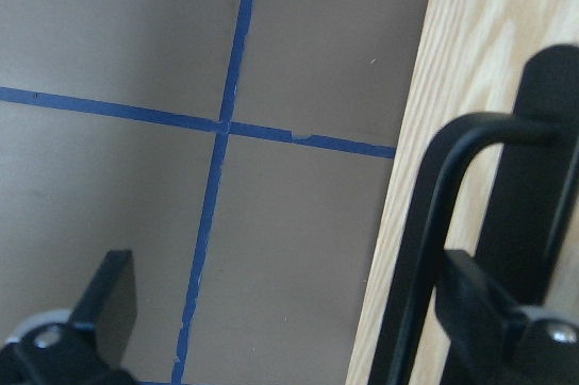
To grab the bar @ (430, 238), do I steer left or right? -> Right.
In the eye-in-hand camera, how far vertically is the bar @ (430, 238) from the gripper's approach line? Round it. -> Up by 2 cm.
